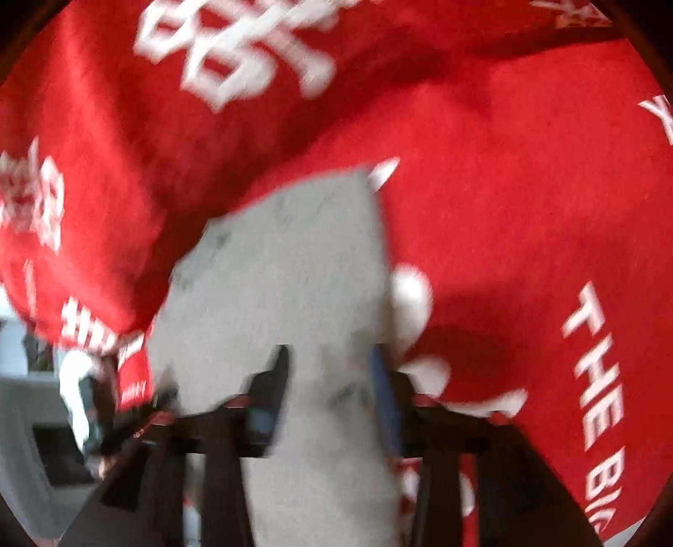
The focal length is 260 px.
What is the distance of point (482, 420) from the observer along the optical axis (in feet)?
0.223

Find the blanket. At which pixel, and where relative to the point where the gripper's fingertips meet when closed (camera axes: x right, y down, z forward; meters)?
[505, 210], offset (0.110, -0.085, 0.005)

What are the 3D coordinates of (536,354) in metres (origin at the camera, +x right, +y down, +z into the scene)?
(0.119, 0.040, 0.113)

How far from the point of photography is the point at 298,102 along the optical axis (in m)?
0.167

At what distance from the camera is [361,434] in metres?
0.158

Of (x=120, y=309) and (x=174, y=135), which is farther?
(x=120, y=309)

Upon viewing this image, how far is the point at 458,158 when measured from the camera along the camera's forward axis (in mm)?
157

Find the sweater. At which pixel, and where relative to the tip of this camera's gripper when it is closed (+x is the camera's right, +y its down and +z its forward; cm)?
[294, 269], offset (-3.2, -5.1, 9.0)

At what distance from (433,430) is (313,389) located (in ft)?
0.442

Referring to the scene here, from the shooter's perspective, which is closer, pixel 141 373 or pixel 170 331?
pixel 170 331

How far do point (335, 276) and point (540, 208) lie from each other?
0.509 ft

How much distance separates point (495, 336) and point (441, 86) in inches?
7.89

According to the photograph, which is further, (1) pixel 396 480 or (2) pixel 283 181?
(2) pixel 283 181

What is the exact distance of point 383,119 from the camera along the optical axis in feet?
0.611

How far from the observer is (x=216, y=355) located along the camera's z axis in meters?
0.268

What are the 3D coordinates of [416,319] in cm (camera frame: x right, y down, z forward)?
(5.4, 2.2, 15.9)

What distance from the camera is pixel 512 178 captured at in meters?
0.133

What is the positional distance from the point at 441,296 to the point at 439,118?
142 millimetres

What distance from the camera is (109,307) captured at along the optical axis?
36.4 cm
